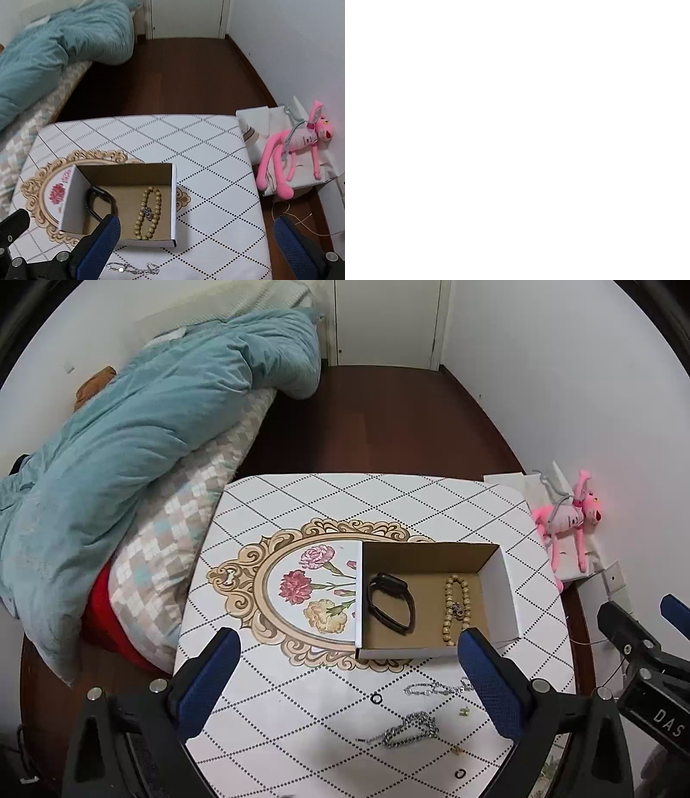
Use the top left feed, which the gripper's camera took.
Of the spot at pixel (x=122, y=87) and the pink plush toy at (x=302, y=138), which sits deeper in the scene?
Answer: spot at pixel (x=122, y=87)
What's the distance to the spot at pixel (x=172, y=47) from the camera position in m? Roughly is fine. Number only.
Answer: 1.81
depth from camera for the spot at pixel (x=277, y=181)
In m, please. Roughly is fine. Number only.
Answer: 0.56
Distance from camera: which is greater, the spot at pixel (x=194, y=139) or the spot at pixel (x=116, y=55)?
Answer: spot at pixel (x=116, y=55)
